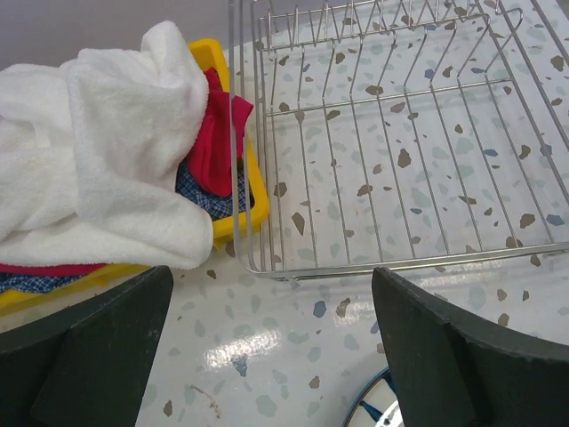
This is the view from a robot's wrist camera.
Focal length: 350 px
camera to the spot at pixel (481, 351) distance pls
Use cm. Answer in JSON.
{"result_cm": 6.6}
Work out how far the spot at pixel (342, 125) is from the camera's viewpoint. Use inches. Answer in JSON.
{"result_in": 16.1}
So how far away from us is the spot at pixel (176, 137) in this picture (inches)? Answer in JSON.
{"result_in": 12.2}
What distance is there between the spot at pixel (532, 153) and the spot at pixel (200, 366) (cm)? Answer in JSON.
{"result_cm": 40.3}
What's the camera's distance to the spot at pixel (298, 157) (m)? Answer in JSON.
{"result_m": 0.398}
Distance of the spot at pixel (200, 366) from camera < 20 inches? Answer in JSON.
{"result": true}
